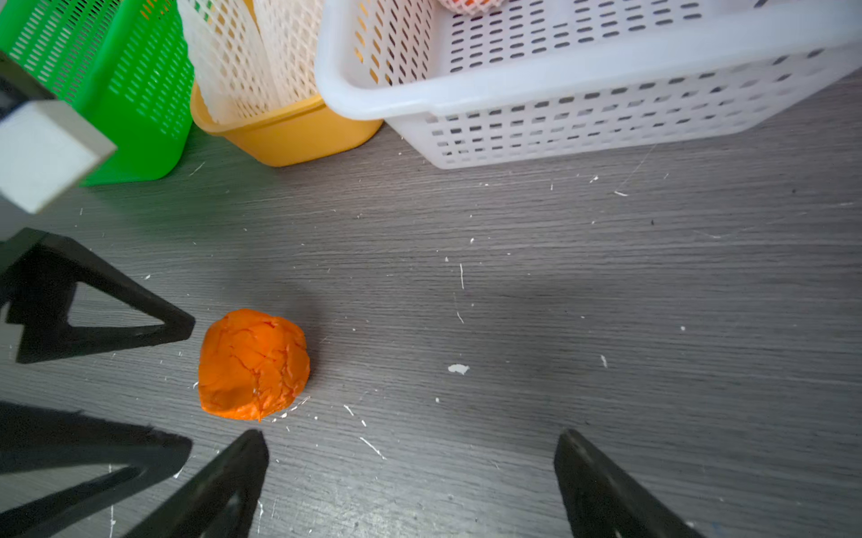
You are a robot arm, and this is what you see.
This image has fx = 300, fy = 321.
Which vertical edge of the frame is the closest one to the yellow plastic tub at (301, 133), right or left? -> left
Is the strip of image to the left of the green basket at (103, 51) wider than the strip to its right? -> no
